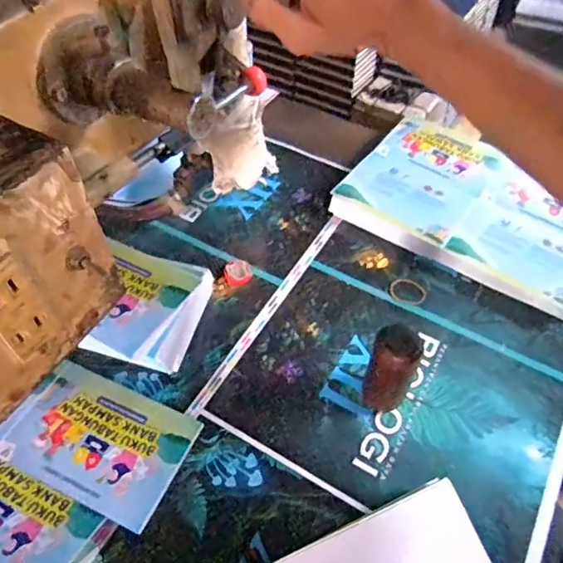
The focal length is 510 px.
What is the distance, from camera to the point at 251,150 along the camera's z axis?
60.8 centimetres

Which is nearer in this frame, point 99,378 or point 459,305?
point 99,378

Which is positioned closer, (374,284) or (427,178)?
(374,284)

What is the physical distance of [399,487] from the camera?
18.07 inches

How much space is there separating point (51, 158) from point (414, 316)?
0.425 meters

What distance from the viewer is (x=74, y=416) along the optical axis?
0.489m

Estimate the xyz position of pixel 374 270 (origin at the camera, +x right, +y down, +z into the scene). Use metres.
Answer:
(0.112, -0.013, 0.616)

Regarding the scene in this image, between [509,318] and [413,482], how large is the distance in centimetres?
22.6

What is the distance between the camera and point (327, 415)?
50.0 cm

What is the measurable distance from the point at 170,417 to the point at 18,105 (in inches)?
11.86

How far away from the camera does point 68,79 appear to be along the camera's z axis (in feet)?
1.174

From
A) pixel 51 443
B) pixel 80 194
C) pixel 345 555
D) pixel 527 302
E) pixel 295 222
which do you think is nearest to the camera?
pixel 80 194

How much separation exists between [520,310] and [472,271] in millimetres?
67

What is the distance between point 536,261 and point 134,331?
1.471 feet

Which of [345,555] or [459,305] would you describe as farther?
[459,305]

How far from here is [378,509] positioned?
43.7 cm

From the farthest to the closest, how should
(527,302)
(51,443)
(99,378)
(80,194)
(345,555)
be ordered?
(527,302) → (99,378) → (51,443) → (345,555) → (80,194)

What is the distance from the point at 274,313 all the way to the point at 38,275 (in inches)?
12.49

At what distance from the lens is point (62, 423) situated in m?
0.484

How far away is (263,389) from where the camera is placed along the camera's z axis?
52.0cm

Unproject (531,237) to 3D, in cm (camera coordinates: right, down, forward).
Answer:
(29.8, -5.3, 60.9)

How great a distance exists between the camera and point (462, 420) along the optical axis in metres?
0.498

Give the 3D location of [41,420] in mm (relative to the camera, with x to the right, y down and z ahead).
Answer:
(-226, 131, 484)
